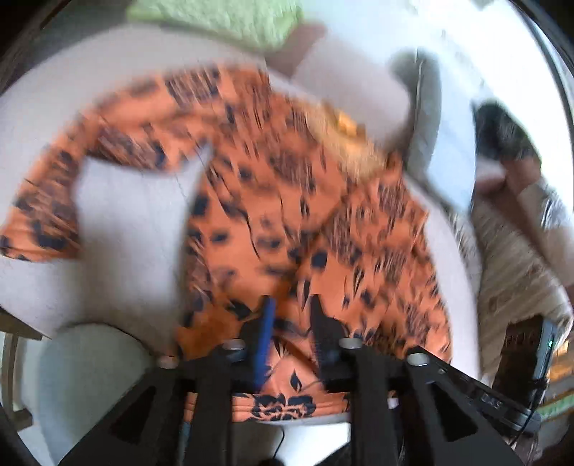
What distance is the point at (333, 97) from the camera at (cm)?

50.6 centimetres

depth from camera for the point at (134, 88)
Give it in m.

0.163 metres

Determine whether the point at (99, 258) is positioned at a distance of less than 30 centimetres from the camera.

yes

